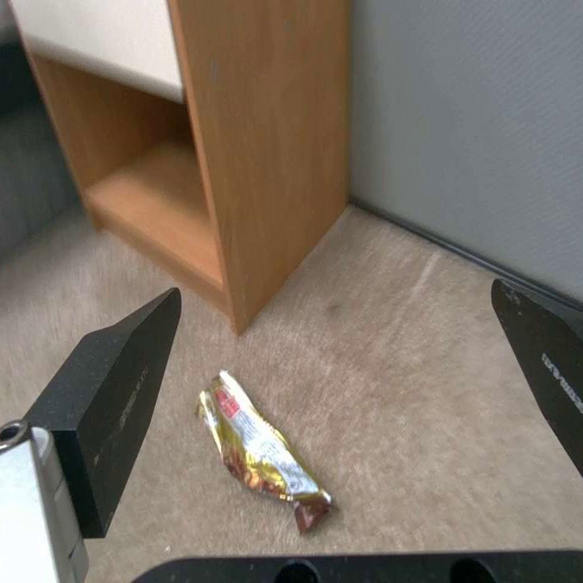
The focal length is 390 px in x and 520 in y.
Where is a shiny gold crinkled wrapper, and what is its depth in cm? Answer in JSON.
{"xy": [263, 450], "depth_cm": 49.1}
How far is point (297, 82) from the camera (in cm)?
57.5
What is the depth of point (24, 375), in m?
0.612
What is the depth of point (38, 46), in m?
0.615
